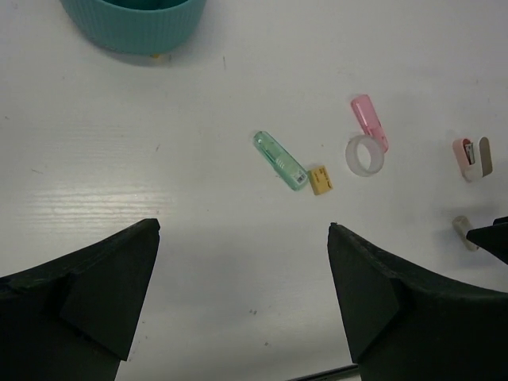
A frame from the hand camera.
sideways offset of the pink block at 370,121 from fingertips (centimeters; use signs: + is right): 16.2
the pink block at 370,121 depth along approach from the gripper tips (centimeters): 26.4
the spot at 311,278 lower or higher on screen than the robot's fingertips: lower
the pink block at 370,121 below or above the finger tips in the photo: above
